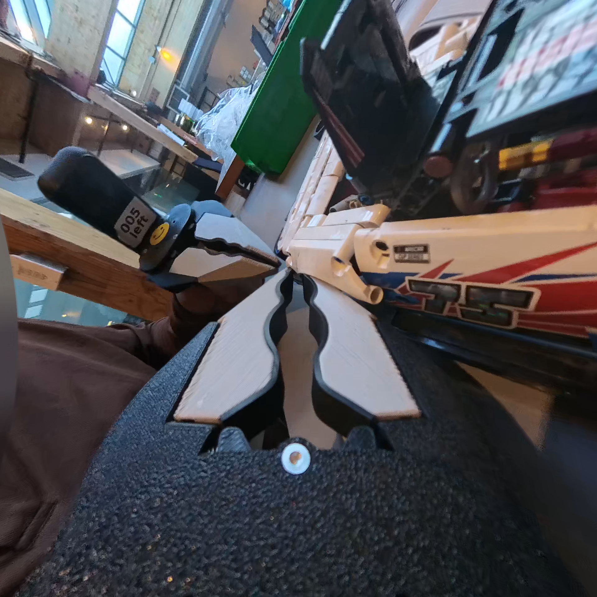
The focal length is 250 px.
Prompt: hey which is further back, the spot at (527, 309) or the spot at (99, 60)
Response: The spot at (99, 60) is the more distant one.

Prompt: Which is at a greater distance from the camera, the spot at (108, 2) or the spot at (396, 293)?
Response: the spot at (108, 2)

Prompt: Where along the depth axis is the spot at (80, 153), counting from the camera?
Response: Roughly 17.8 centimetres from the viewpoint.

